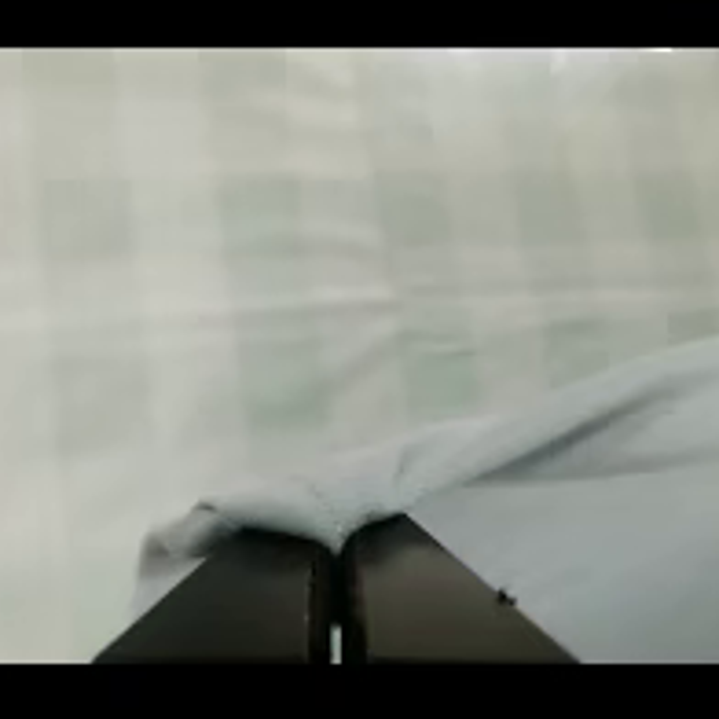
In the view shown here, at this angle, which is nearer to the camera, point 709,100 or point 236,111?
point 236,111

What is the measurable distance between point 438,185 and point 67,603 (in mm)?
255

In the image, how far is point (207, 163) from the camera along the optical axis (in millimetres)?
395

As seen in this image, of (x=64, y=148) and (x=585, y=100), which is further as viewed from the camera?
(x=585, y=100)

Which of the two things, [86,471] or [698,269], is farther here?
[698,269]

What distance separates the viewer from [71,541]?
1.115 ft

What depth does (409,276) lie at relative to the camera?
42.0 centimetres

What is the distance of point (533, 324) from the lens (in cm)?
43.7

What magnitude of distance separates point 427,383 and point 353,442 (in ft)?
0.153

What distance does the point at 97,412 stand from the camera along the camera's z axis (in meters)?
0.355

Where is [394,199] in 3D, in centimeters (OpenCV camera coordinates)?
(1.7, -7.7, 42.5)

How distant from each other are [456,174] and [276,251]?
4.11 inches

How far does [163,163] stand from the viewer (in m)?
0.389

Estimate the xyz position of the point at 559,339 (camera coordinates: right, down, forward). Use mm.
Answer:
(99, -10, 441)

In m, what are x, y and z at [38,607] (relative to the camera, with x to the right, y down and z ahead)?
(-0.121, 0.094, 0.330)

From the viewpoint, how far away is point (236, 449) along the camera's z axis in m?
0.371

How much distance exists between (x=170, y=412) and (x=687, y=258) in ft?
0.956

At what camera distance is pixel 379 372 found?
1.320 feet

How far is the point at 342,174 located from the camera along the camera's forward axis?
0.418 m

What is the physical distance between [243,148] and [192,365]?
0.344 ft

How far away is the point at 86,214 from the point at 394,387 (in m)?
0.154
